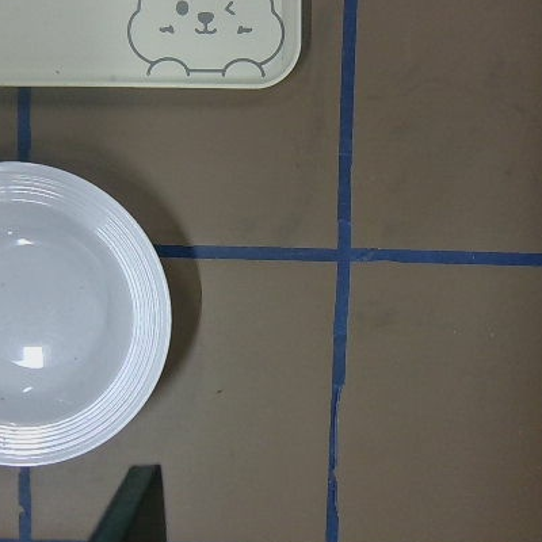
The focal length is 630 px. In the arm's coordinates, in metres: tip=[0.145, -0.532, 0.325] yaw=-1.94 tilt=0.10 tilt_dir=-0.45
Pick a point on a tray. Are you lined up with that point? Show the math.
Tray: pixel (141, 4)
Going straight down, the gripper lands at: (318, 315)
Error right in the image ≈ -0.128 m
Error up in the image ≈ 0.238 m
Image right, in the arm's axes = (cos(yaw), sin(yaw)) = (cos(-1.94), sin(-1.94)) = (-0.361, -0.933)
Image up, in the arm's axes = (-sin(yaw), cos(yaw)) = (0.933, -0.361)
Move = error right · image right + error up · image up = -0.128 · (-0.361, -0.933) + 0.238 · (0.933, -0.361) = (0.268, 0.034) m
Goal = tip + move = (0.145, -0.532) + (0.268, 0.034) = (0.413, -0.498) m
Length of the move = √(0.268² + 0.034²) = 0.270 m
Lined up (within 0.02 m)? 0.270 ≥ 0.02, so no
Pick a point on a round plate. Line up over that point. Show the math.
Round plate: pixel (21, 296)
Going straight down, the gripper lands at: (318, 315)
Error right in the image ≈ -0.230 m
Error up in the image ≈ 0.020 m
Image right, in the arm's axes = (cos(yaw), sin(yaw)) = (cos(-1.94), sin(-1.94)) = (-0.361, -0.933)
Image up, in the arm's axes = (-sin(yaw), cos(yaw)) = (0.933, -0.361)
Move = error right · image right + error up · image up = -0.230 · (-0.361, -0.933) + 0.020 · (0.933, -0.361) = (0.102, 0.207) m
Goal = tip + move = (0.145, -0.532) + (0.102, 0.207) = (0.247, -0.325) m
Length of the move = √(0.102² + 0.207²) = 0.231 m
Lined up to begin with (within 0.02 m)? 0.231 ≥ 0.02, so no
